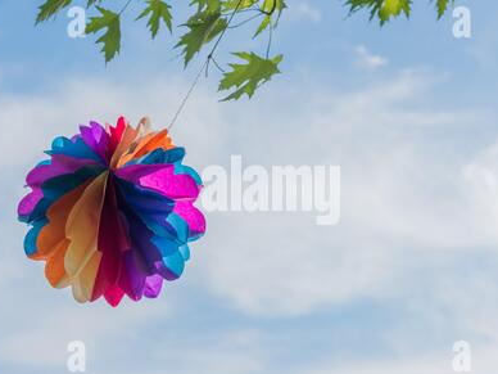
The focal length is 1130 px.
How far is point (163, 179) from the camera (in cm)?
140.5
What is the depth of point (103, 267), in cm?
140.7
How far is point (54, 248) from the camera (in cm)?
142.1
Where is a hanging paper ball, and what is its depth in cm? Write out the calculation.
Position in the image: (112, 212)
Edges: (53, 285), (170, 138)
Apparent size = √((170 - 53)² + (285 - 138)²) = 188 px
Physical size ≈ 23.6 cm
Distance from the camera = focal length · physical size / apparent size = 1130 · 23.6 / 188 = 141.9 cm
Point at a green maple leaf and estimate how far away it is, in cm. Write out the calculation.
Position in the image: (248, 75)
Edges: (220, 90), (281, 55)
Apparent size = √((281 - 220)² + (90 - 55)²) = 70 px
Physical size ≈ 9.2 cm
Distance from the camera = focal length · physical size / apparent size = 1130 · 9.2 / 70 = 148.5 cm
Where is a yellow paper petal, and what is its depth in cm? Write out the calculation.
Position in the image: (85, 238)
Edges: (77, 298), (98, 176)
Apparent size = √((98 - 77)² + (298 - 176)²) = 124 px
Physical size ≈ 15.2 cm
Distance from the camera = focal length · physical size / apparent size = 1130 · 15.2 / 124 = 138.5 cm
